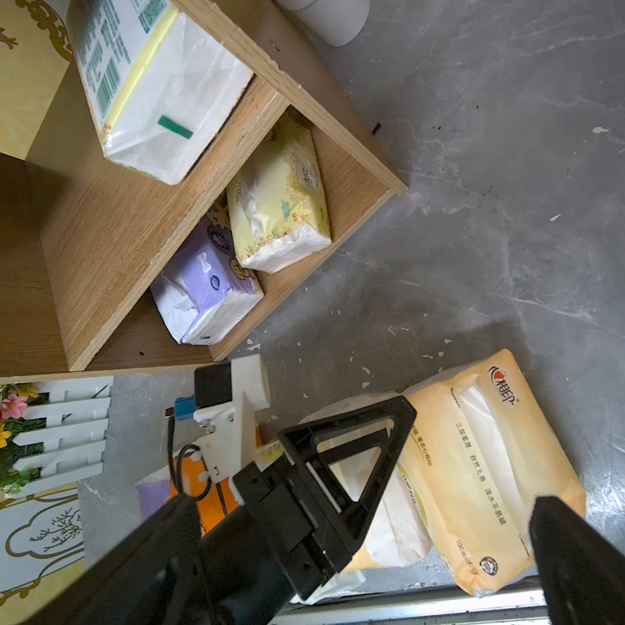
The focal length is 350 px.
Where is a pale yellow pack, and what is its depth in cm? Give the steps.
Location: (481, 459)
Opposite edges: (419, 507), (554, 435)
Size in the image = √((554 - 419)² + (507 - 435)²) = 153 px
Real size ≈ 11.2 cm
Distance = focal length · real size / size in the image = 350 · 11.2 / 153 = 25.6 cm
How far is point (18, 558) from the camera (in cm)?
60.5
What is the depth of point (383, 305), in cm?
35.8
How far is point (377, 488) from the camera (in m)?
0.191
